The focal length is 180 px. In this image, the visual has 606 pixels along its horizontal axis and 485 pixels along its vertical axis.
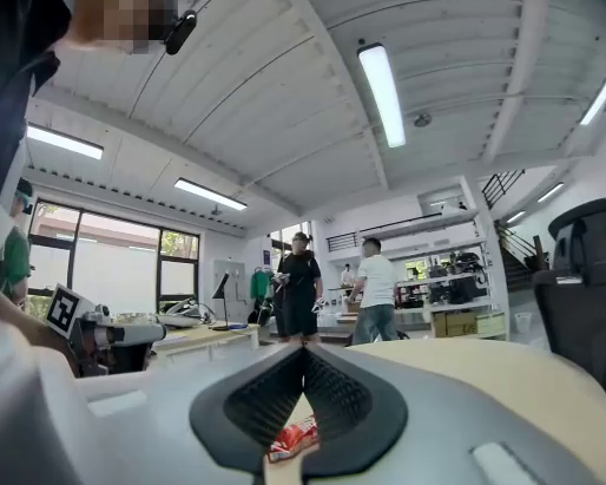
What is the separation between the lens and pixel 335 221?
8.037 metres

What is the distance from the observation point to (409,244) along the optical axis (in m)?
6.626

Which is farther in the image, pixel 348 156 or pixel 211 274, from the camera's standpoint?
pixel 211 274

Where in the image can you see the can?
(294, 438)

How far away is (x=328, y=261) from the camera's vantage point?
321.41 inches

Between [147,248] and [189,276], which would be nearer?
[147,248]

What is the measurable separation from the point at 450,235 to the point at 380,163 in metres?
5.624

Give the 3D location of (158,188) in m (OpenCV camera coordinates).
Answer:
(-2.471, -0.964, 2.533)

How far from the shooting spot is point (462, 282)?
3156 millimetres

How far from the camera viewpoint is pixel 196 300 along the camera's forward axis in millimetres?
3573

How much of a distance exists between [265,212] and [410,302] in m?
3.394

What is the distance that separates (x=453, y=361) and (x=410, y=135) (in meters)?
2.563

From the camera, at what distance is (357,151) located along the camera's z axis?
2330 mm

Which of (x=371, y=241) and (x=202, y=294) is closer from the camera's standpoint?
(x=371, y=241)

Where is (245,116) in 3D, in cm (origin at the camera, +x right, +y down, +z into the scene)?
(-61.2, -135.8, 166.1)

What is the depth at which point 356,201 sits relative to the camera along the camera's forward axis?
3346 mm

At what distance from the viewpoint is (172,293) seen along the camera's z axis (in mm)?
3183

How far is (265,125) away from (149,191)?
2.438 m
